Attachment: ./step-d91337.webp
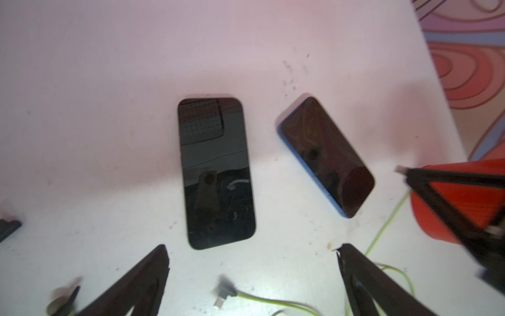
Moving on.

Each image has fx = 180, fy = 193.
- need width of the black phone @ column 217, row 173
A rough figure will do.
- It's about 0.07 m across.
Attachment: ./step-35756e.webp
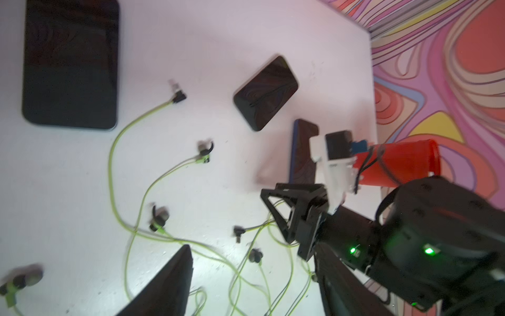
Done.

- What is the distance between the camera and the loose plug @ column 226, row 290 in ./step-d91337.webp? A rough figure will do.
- The camera is 0.18 m from the loose plug @ column 226, row 290 in ./step-d91337.webp.
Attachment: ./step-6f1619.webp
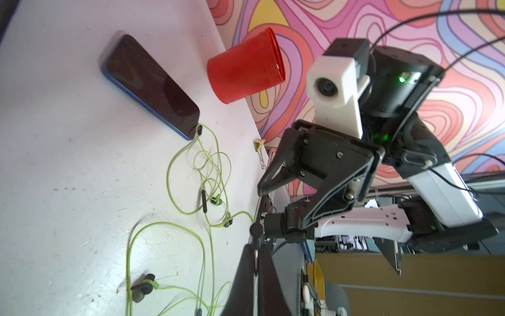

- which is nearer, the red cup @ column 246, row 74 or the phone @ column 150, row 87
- The phone.
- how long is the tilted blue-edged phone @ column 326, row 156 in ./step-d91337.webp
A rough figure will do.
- Around 0.15 m, longest side.
